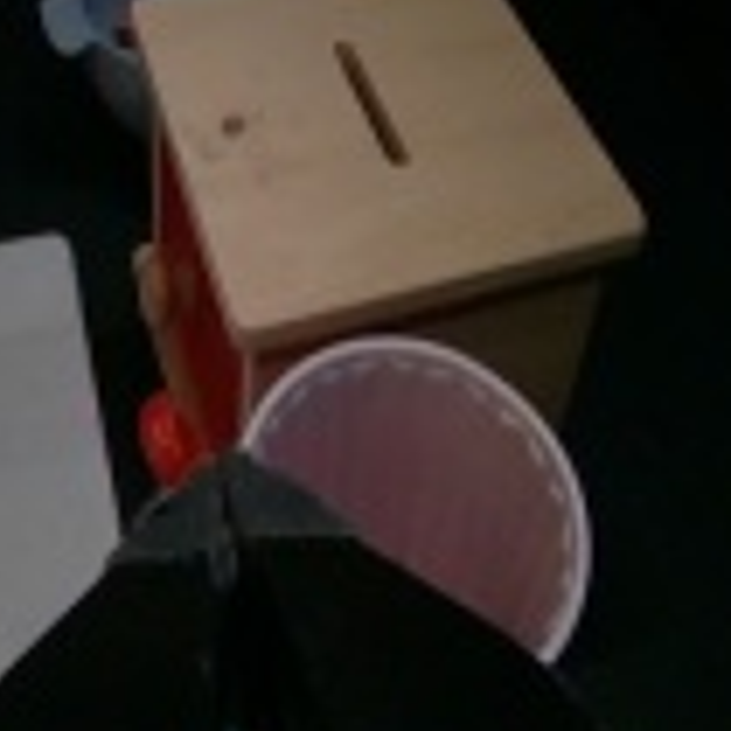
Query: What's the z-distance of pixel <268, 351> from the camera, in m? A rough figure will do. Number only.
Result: 0.34
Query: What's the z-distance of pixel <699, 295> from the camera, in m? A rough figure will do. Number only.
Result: 0.54
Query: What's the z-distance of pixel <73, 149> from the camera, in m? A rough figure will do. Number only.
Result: 0.54
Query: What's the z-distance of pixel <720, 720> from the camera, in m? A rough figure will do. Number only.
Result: 0.41
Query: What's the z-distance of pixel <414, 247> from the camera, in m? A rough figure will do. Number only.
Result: 0.36
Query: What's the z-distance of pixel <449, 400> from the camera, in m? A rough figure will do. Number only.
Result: 0.33
